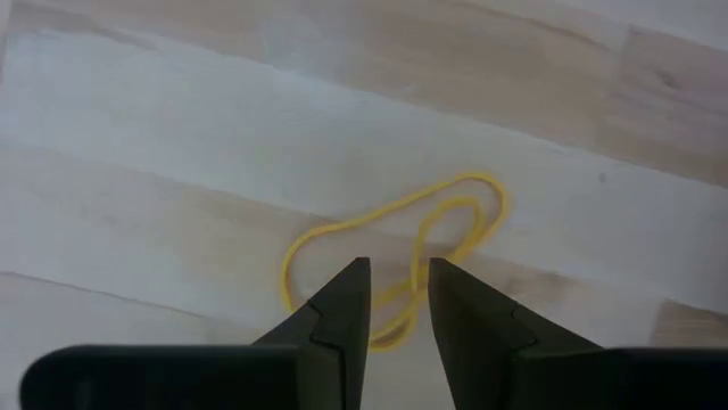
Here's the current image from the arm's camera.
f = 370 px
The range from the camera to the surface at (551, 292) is 13.4 cm.
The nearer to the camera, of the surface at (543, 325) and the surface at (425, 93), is the surface at (543, 325).
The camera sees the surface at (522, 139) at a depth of 12.7 cm.
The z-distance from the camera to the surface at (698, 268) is 13.4 cm.
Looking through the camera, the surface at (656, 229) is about 13.2 cm away.
